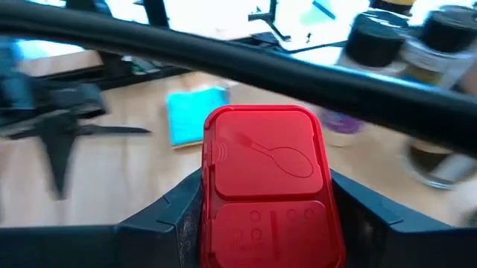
the red box at [265, 179] separation from fingertips: 2.4 cm
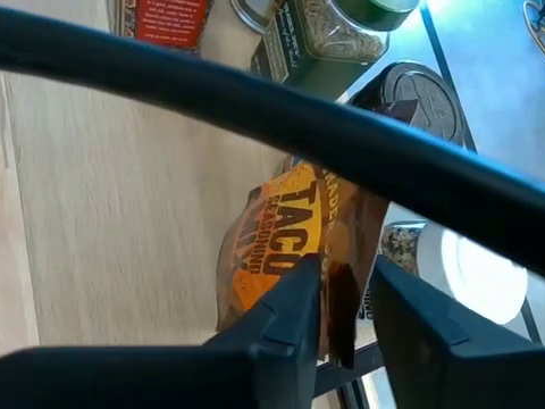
the brown-orange taco packet at [277, 232] separation from fingertips: 2.9 cm
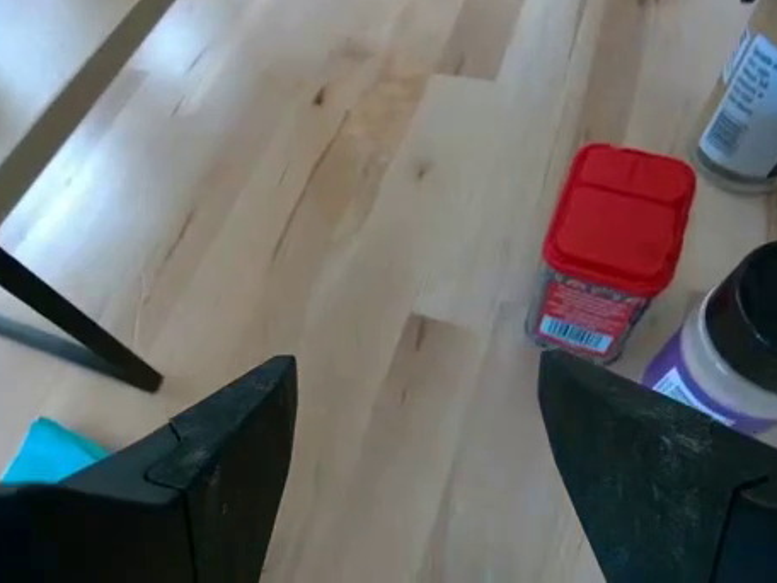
the red box at [614, 249] separation from fingertips: 13.1 cm
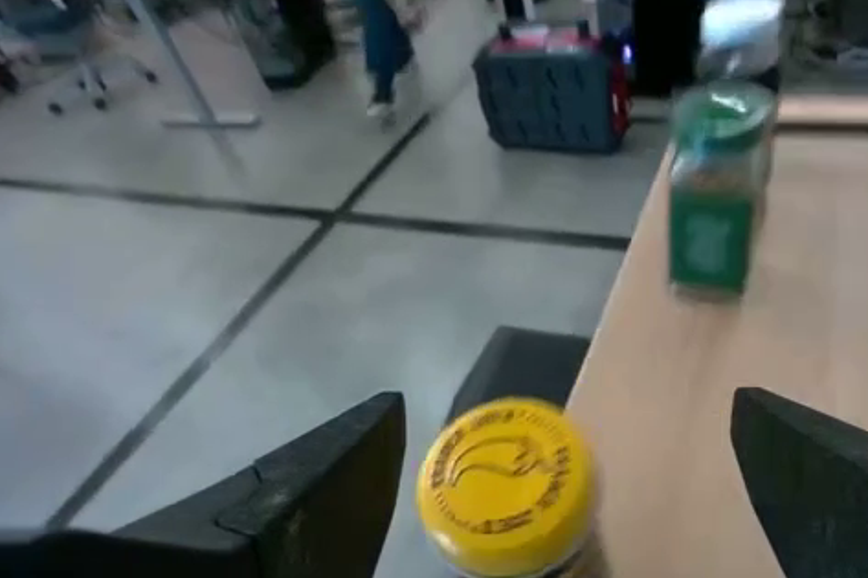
the yellow-lid jar at [505, 500] separation from fingertips: 5.0 cm
